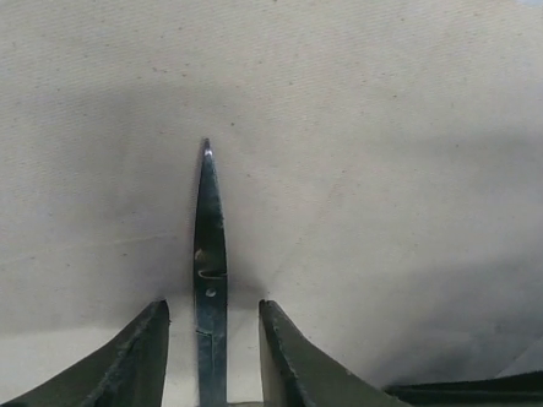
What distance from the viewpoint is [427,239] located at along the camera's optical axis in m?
0.15

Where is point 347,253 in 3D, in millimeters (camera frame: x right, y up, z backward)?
(23, -15, -148)

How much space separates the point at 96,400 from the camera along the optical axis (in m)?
0.07

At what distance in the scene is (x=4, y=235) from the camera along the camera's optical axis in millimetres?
119

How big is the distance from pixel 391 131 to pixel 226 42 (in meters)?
0.05

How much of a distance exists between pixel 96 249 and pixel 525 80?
122mm

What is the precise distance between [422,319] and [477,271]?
0.03 meters

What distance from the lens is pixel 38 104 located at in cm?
10.5

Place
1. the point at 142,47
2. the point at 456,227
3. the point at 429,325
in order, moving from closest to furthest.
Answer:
the point at 142,47, the point at 456,227, the point at 429,325

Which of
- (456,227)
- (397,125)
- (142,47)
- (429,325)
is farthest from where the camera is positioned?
(429,325)

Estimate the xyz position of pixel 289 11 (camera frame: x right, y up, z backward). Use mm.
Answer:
(4, 42, -107)

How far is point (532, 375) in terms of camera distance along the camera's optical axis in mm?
167

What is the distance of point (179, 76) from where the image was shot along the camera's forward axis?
0.11 meters

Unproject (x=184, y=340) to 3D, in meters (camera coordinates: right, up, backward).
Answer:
(-0.028, -0.045, -0.152)

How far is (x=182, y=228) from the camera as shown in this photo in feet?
0.43

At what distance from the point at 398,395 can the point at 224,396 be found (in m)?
0.07

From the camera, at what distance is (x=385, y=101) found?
0.12 meters

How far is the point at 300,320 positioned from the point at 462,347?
0.234 feet

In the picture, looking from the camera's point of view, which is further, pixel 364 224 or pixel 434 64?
pixel 364 224

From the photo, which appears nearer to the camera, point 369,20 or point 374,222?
point 369,20

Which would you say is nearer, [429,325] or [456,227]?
[456,227]

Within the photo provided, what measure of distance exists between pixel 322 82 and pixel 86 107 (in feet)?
0.18

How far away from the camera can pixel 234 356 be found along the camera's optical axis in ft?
0.53
